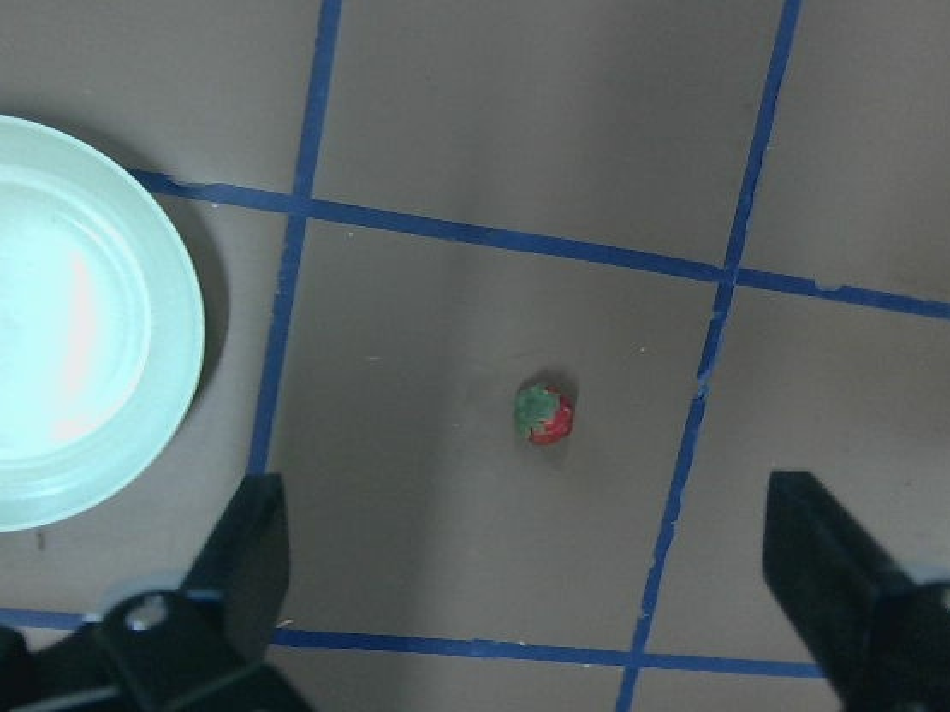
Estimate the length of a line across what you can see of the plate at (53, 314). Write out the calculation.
Real span ≈ 17.6 cm
Edge pixels: (53, 130), (53, 521)
Span in the image = 521 - 130 = 391 px
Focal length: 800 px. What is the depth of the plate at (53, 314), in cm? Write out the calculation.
Distance from the camera = focal length × real span / span in the image = 800 × 17.6 / 391 = 36.0 cm
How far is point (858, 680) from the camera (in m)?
0.086
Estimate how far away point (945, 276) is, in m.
0.418
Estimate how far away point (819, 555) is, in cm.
12.3
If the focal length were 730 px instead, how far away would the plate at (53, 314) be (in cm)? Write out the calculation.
Distance from the camera = focal length × real span / span in the image = 730 × 17.6 / 391 = 32.9 cm
